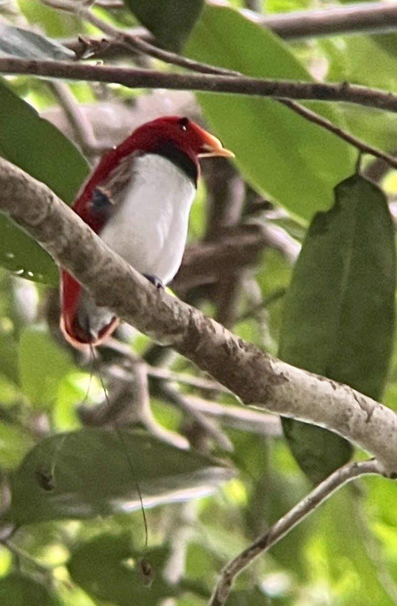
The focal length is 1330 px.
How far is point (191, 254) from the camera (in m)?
1.08
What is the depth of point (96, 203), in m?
0.72
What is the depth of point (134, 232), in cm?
72.0
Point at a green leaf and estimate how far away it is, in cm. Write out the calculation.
Location: (106, 474)
Edge pixels: (12, 484), (230, 469)
Size in pixels = √((230 - 12)² + (484 - 469)²) = 219 px
Real size ≈ 13.7 cm
Distance = focal length · real size / size in pixels = 1330 · 13.7 / 219 = 83.2 cm
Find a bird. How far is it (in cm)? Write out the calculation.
Location: (137, 212)
Edge pixels: (72, 345), (185, 117)
Size in pixels = √((185 - 72)² + (345 - 117)²) = 254 px
Real size ≈ 14.1 cm
Distance = focal length · real size / size in pixels = 1330 · 14.1 / 254 = 73.8 cm
